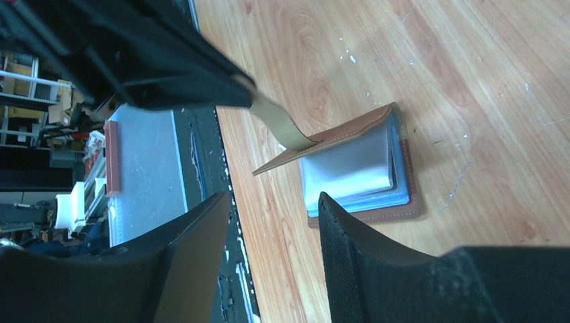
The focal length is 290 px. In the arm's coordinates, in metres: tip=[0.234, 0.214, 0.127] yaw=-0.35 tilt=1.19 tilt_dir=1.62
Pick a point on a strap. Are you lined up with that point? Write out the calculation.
Strap: pixel (266, 109)
Spot straight below the gripper: (367, 200)
Error right in the image ≈ -0.024 m
Error up in the image ≈ 0.057 m
Image right, in the arm's axes = (cos(yaw), sin(yaw)) = (cos(-0.35), sin(-0.35)) = (0.939, -0.343)
Image up, in the arm's axes = (-sin(yaw), cos(yaw)) = (0.343, 0.939)
Move = error right × image right + error up × image up = -0.024 × (0.939, -0.343) + 0.057 × (0.343, 0.939) = (-0.003, 0.062) m
Goal = tip + move = (0.234, 0.214) + (-0.003, 0.062) = (0.231, 0.276) m
Length of the move = √((-0.003)² + 0.062²) = 0.062 m
Lined up (within 0.02 m)? 0.062 ≥ 0.02, so no
